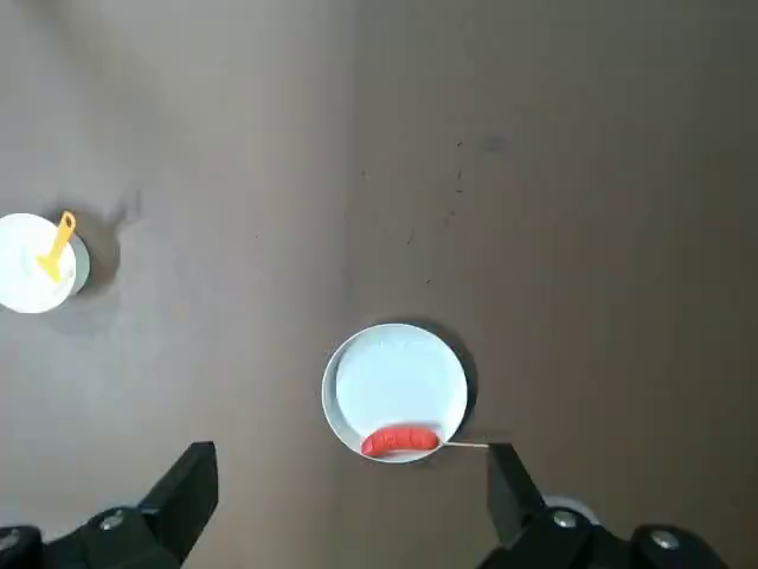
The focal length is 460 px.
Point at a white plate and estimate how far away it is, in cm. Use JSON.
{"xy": [393, 373], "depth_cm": 58.9}
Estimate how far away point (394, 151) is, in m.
0.560
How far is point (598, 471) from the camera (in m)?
0.600
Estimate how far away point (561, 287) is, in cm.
57.3
